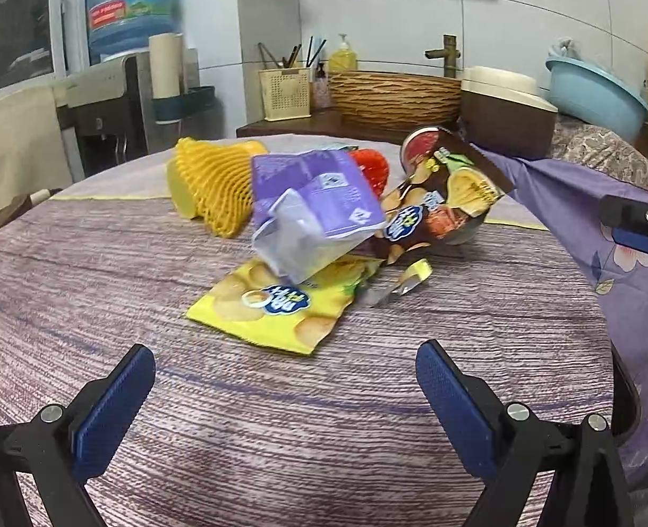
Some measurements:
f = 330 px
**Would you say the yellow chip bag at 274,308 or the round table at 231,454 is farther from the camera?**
The yellow chip bag, by depth.

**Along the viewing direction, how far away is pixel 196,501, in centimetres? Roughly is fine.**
That's 12 cm.

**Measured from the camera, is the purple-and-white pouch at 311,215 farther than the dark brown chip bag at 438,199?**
no

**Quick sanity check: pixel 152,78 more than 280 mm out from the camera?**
yes

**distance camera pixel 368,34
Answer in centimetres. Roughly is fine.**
Close to 94 cm.

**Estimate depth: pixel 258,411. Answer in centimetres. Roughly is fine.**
I'd say 16 cm.

